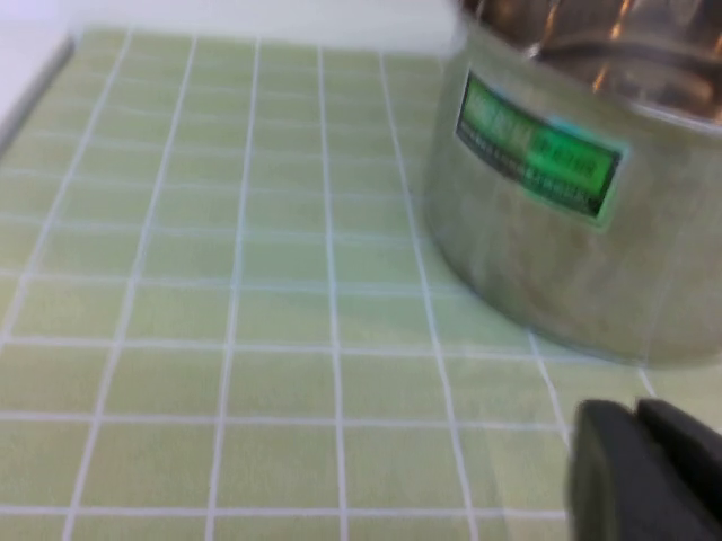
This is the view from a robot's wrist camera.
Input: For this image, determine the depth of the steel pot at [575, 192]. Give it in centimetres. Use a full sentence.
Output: The distance between the lens and the steel pot at [575, 192] is 28.6 cm.
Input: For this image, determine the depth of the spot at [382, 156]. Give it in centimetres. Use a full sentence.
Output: The distance between the lens and the spot at [382, 156] is 46.5 cm.
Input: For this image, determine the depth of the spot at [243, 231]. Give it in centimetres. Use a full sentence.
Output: The distance between the lens and the spot at [243, 231] is 38.5 cm.
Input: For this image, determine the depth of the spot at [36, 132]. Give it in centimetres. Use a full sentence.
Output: The distance between the lens and the spot at [36, 132] is 43.8 cm.
